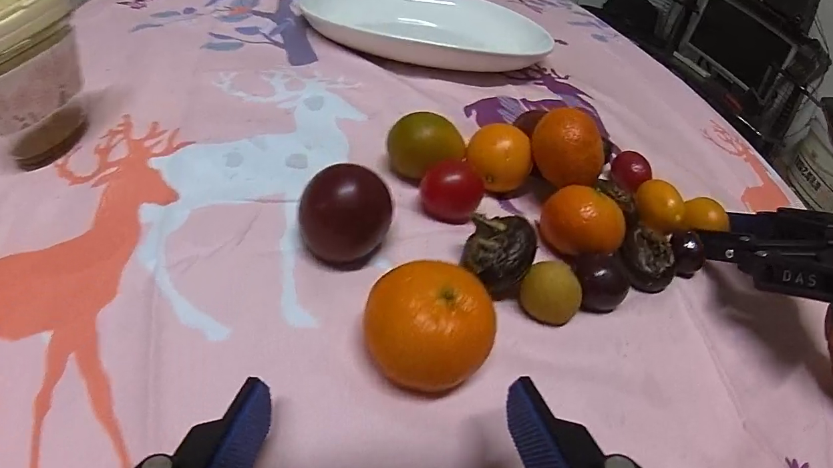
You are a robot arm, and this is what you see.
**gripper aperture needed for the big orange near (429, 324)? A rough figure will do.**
4 cm, roughly.

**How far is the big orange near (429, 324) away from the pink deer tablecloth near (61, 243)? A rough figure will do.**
Just about 19 cm.

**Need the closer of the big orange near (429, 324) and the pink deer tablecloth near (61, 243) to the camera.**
Pretty sure it's the big orange.

